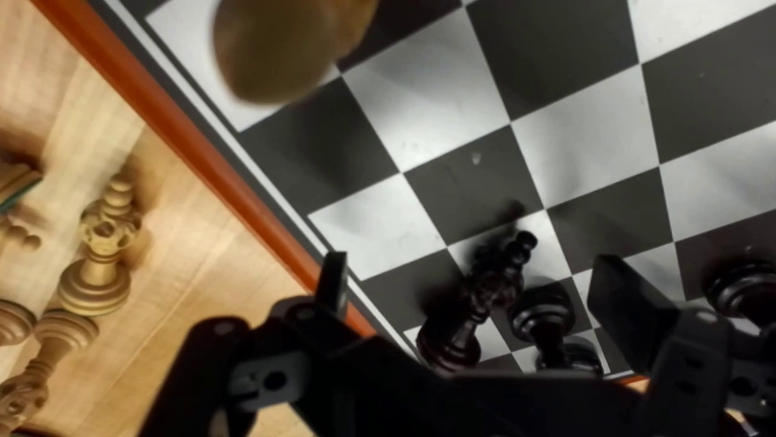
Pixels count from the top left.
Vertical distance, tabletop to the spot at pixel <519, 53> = 0.7 inches.
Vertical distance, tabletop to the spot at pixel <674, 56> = 0.7 inches.
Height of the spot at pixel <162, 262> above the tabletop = 0.0 inches.
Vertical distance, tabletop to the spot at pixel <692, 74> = 0.7 inches.
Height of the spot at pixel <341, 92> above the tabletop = 0.8 inches.
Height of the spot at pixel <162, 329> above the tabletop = 0.0 inches.
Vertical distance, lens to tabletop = 5.8 inches.
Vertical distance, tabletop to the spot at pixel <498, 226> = 0.7 inches.
